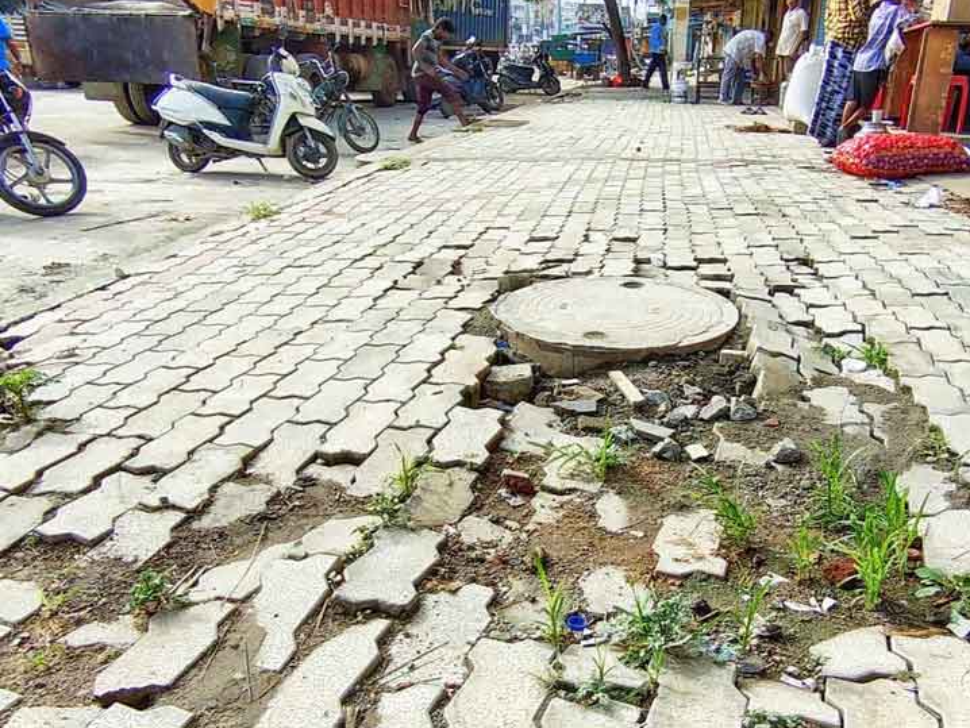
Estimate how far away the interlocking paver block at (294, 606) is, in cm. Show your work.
Opposite edges: (327, 554), (261, 671)
True size: about 32.3 cm
Size in the image = sqrt((327 - 261)^2 + (671 - 554)^2) = 134 px
Focal length: about 800 px
Depth = focal length * true size / size in the image = 800 * 32.3 / 134 = 192.8 cm
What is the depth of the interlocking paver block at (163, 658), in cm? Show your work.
Opposite edges: (214, 601), (114, 701)
True size: about 31.5 cm
Size in the image = sqrt((214 - 114)^2 + (701 - 601)^2) = 141 px
Depth = focal length * true size / size in the image = 800 * 31.5 / 141 = 178.7 cm
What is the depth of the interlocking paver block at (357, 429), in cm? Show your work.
Opposite edges: (318, 457), (397, 405)
True size: about 32.4 cm
Size in the image = sqrt((397 - 318)^2 + (457 - 405)^2) = 95 px
Depth = focal length * true size / size in the image = 800 * 32.4 / 95 = 272.8 cm
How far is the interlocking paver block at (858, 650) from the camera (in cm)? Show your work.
Opposite edges: (820, 671), (905, 661)
True size: about 18.7 cm
Size in the image = sqrt((905 - 820)^2 + (671 - 661)^2) = 86 px
Depth = focal length * true size / size in the image = 800 * 18.7 / 86 = 174.0 cm
